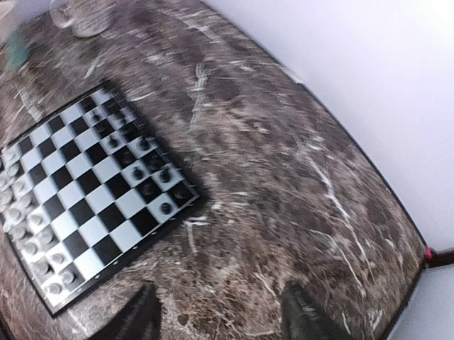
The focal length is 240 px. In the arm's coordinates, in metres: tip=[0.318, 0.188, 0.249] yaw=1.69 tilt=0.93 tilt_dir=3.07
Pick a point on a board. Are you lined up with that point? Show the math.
Board: at (93, 188)
Where the gripper would land, going straight down: (178, 285)
Error right in the image ≈ -0.128 m
Error up in the image ≈ 0.121 m
Image right, in the arm's axes = (cos(yaw), sin(yaw)) = (cos(1.69), sin(1.69)) = (-0.119, 0.993)
Image up, in the arm's axes = (-sin(yaw), cos(yaw)) = (-0.993, -0.119)
Move = error right × image right + error up × image up = -0.128 × (-0.119, 0.993) + 0.121 × (-0.993, -0.119) = (-0.105, -0.142) m
Goal = tip + move = (0.318, 0.188) + (-0.105, -0.142) = (0.213, 0.046) m
Length of the move = √((-0.105)² + (-0.142)²) = 0.177 m
Lined up (within 0.02 m)? 0.177 ≥ 0.02, so no
